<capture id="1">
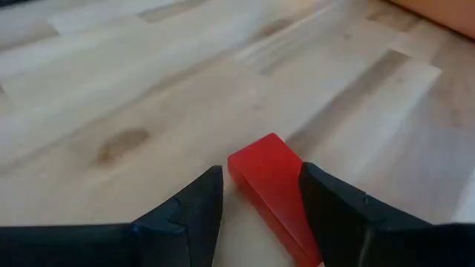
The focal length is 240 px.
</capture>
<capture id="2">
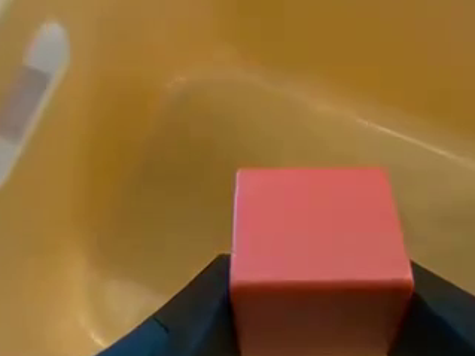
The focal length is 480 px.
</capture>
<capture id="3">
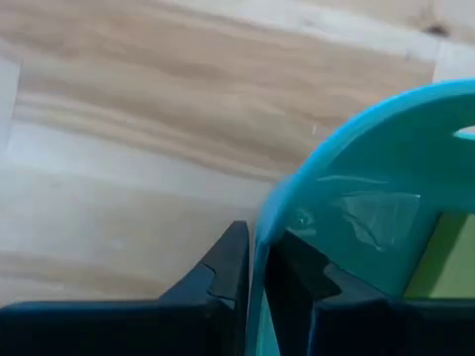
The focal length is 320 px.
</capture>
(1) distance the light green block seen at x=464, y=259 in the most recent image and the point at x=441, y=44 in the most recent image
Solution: 9.3 centimeters
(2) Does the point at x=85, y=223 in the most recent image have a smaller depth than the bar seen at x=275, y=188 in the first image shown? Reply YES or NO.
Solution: NO
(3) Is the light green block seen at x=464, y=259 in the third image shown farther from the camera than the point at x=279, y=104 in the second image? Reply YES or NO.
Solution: NO
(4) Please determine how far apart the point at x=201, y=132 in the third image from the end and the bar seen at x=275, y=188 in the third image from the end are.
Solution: 5.5 centimeters
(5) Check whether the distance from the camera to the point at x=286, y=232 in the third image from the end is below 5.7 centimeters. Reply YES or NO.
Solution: NO
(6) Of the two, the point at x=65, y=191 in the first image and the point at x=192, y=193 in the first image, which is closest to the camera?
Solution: the point at x=192, y=193 in the first image
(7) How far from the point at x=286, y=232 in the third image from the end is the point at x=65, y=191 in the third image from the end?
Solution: 10.2 centimeters
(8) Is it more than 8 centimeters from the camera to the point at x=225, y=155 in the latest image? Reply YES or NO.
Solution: YES
